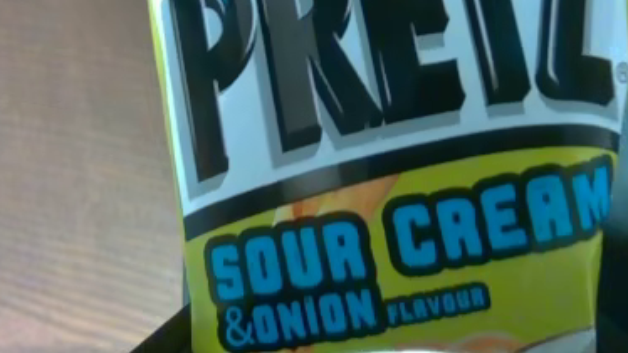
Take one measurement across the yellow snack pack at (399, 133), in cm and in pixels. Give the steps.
True size ≈ 5.7 cm
Opposite edges: (168, 133), (618, 133)
Size in pixels = 618 − 168 = 450 px
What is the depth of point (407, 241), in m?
0.062
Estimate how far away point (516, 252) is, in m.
0.062
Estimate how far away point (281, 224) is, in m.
0.064
